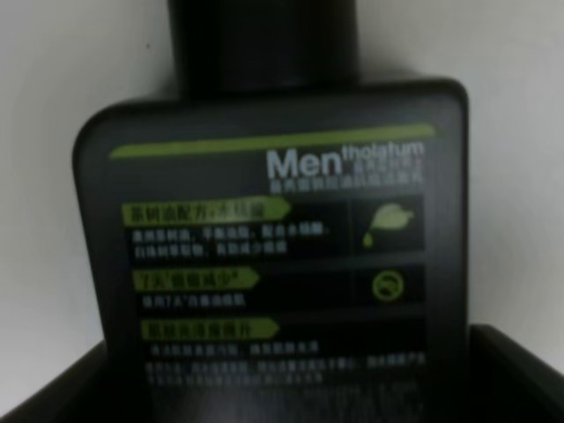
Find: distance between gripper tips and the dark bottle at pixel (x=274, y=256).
2.0 in
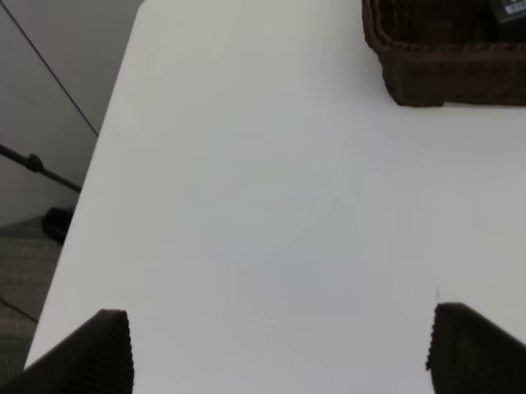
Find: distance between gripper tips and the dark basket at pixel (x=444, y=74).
15.5 in
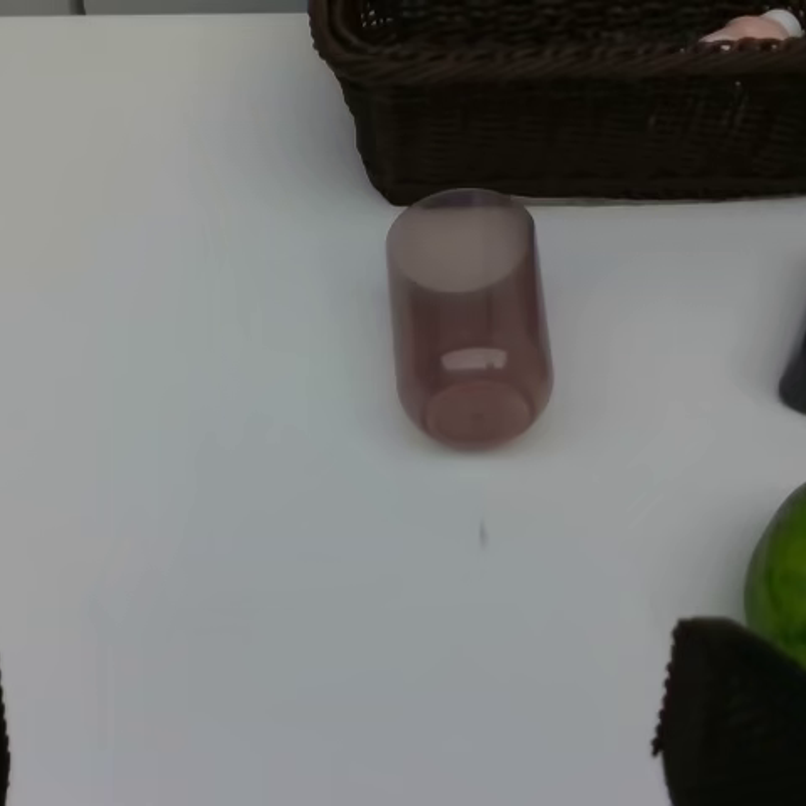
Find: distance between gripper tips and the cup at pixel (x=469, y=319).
11.3 in
